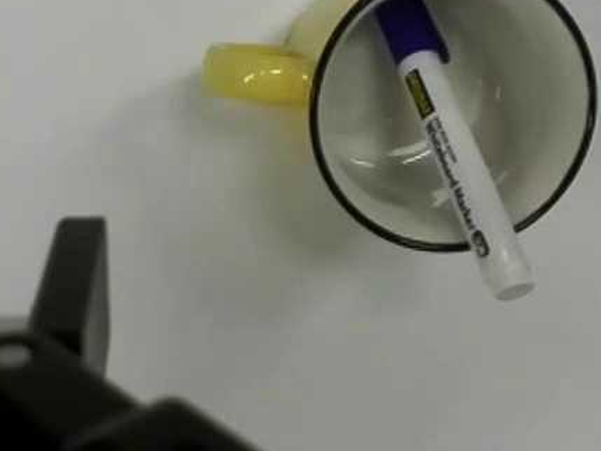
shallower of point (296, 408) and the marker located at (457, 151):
the marker located at (457, 151)
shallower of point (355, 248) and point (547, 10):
point (547, 10)
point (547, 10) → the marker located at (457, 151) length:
54 mm
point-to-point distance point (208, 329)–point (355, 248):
70 mm
